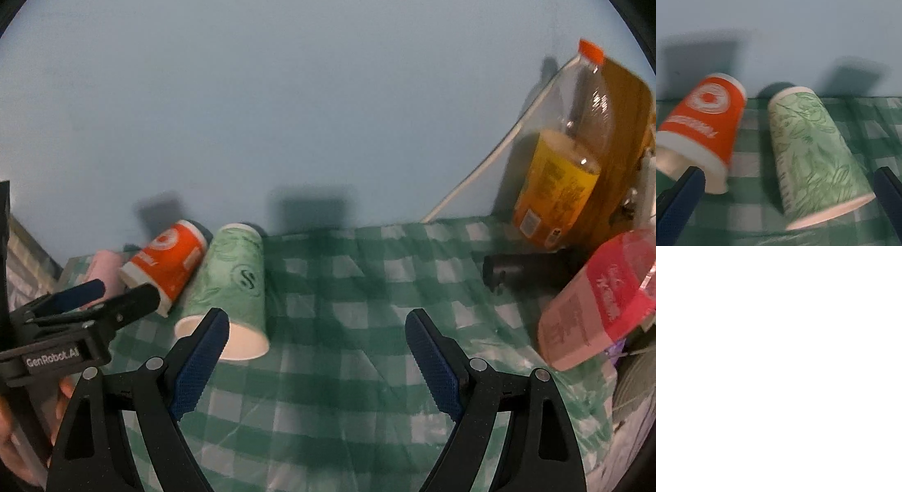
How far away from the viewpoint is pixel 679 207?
2.99 inches

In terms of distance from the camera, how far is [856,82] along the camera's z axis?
0.270 meters

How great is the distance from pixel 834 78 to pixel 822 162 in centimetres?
14.1

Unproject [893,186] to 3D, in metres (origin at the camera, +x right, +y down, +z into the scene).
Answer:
(0.052, 0.031, 0.080)

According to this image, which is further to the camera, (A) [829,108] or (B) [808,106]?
(A) [829,108]

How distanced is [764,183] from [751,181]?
0.015 meters

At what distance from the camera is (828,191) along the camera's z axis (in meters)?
0.141

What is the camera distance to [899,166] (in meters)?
0.244

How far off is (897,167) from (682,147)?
10.31 inches

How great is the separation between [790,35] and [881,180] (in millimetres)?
160

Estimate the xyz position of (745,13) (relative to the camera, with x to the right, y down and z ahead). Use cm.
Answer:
(-3.1, -9.8, 16.2)

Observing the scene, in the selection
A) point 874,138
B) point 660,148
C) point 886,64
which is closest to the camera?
point 660,148

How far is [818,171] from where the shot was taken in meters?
0.152

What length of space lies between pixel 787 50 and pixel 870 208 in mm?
209

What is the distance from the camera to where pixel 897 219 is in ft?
0.233

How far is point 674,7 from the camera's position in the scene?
0.142m

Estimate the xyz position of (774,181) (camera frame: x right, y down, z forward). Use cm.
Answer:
(-0.5, 6.5, 21.9)

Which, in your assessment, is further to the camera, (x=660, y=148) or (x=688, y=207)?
(x=660, y=148)

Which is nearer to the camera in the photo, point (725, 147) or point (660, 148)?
point (660, 148)

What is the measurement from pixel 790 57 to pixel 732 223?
19.1 cm

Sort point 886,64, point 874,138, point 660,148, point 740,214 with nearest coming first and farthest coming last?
point 660,148 < point 740,214 < point 886,64 < point 874,138

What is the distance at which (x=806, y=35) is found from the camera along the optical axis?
0.193m

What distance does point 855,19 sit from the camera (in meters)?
0.177
